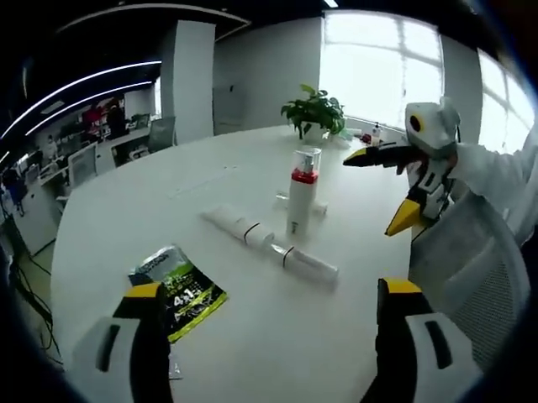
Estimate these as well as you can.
the white bottle located at column 303, row 185 physical width	4.1 cm.
far object the plant vs the green printed packet	The plant.
depth to the white bottle located at column 303, row 185	26.2 cm.
